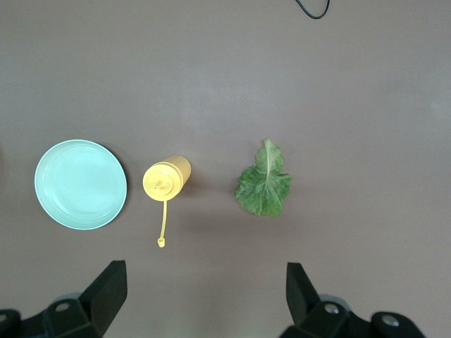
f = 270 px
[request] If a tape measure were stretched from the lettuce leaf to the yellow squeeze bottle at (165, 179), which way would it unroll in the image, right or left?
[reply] left
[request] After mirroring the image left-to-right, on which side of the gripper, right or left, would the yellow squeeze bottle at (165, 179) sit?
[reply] right
